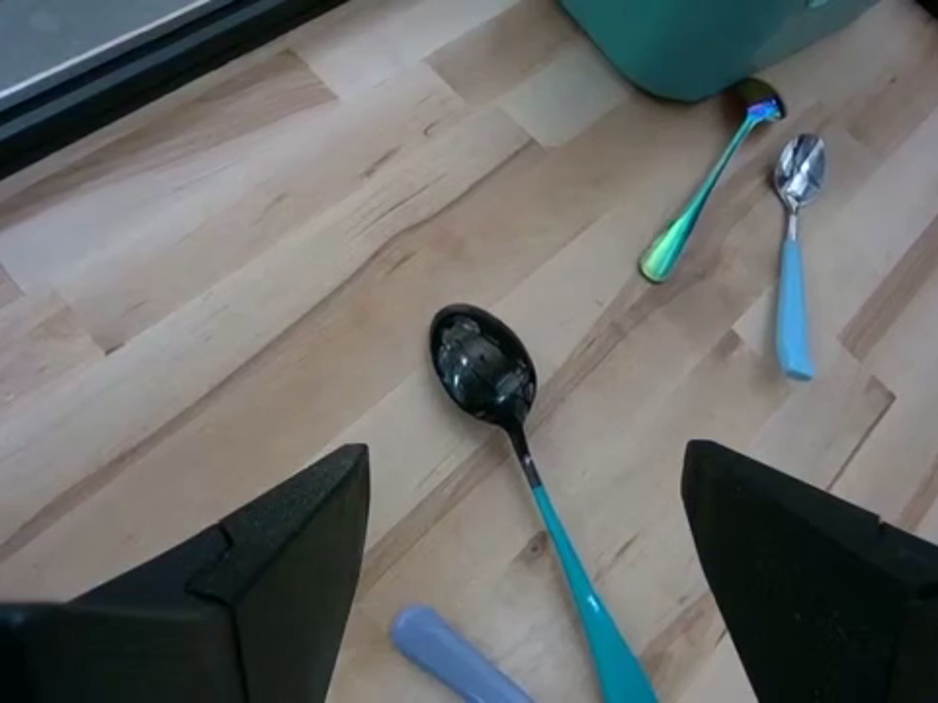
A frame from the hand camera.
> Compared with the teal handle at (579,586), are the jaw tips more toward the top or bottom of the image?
The jaw tips are closer to the top edge than the teal handle at (579,586).
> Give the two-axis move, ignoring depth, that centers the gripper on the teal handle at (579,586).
Shift 3.4 centimeters to the right and 12.1 centimeters down.
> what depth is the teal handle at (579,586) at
About 25.8 centimeters.
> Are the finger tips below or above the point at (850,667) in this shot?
In the shot, the finger tips are above the point at (850,667).
